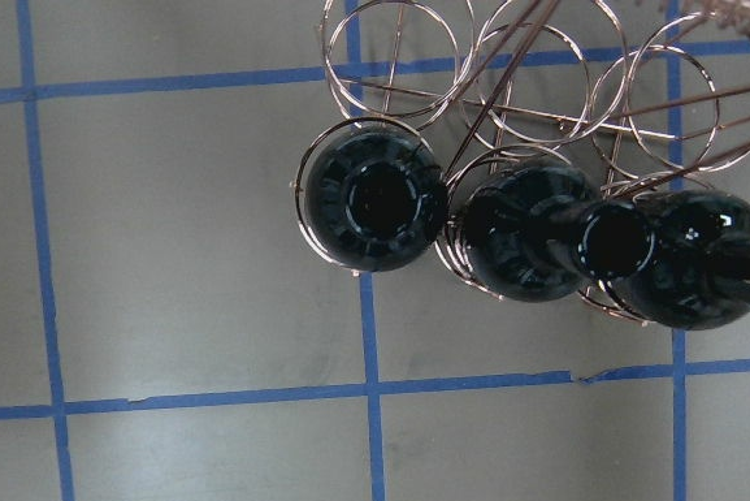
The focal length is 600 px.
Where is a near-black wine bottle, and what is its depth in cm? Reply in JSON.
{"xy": [712, 267], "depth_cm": 26.5}
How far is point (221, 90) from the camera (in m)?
0.441
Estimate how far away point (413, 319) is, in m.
0.458
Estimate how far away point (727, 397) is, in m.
0.466
